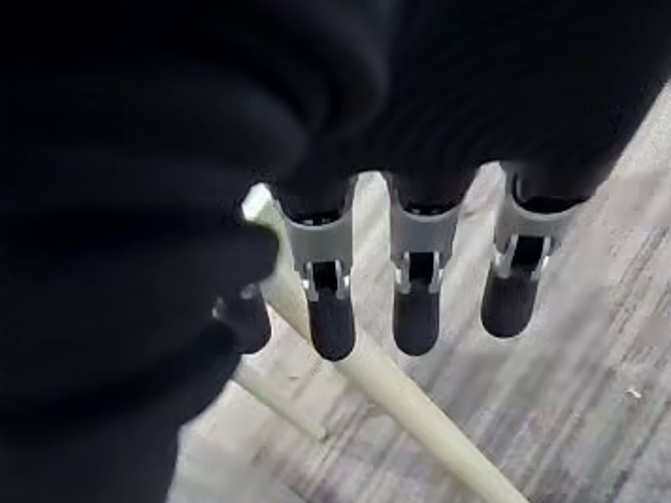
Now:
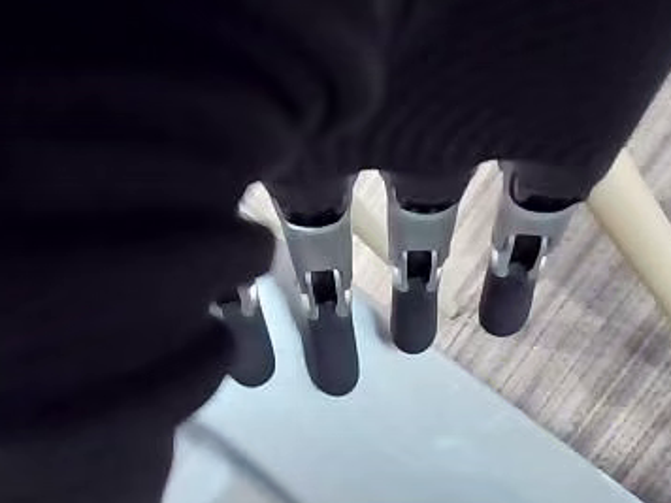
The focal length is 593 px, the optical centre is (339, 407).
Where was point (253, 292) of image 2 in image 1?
out of view
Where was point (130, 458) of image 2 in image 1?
on the gripper
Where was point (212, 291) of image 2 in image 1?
on the gripper
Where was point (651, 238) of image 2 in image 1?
[436, 437]
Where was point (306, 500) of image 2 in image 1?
out of view
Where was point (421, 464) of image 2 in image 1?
out of view
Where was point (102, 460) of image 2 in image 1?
on the gripper
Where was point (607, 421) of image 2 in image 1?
out of view
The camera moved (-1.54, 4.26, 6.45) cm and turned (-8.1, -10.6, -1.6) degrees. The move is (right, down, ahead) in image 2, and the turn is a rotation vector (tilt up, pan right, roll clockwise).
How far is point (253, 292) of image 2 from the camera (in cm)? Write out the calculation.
Same point in image 1: out of view, so can't triangulate
Depth by eye ≈ 12.0 cm
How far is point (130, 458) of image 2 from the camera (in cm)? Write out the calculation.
Same point in image 1: it moves with the camera, so can't triangulate
Depth by eye ≈ 6.4 cm
